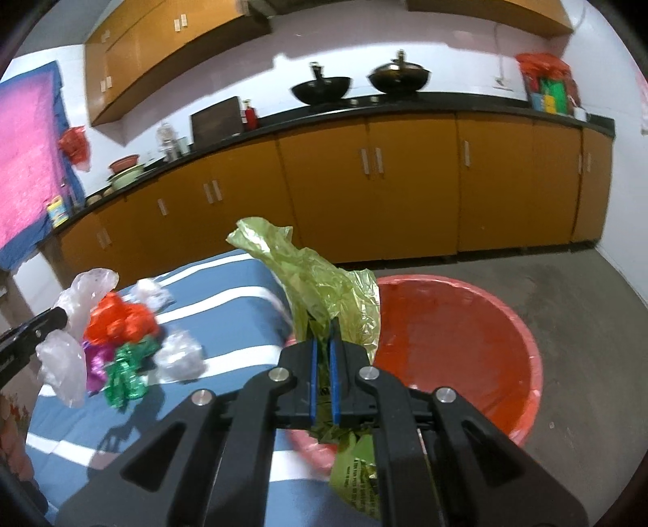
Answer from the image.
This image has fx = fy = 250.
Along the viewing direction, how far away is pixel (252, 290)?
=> 37.7 cm
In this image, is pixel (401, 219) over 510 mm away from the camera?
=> Yep
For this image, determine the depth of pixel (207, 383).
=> 23.5 cm
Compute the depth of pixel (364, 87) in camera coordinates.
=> 120.1 cm
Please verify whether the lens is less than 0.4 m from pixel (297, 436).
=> Yep
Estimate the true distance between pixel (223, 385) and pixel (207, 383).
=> 2.3 cm
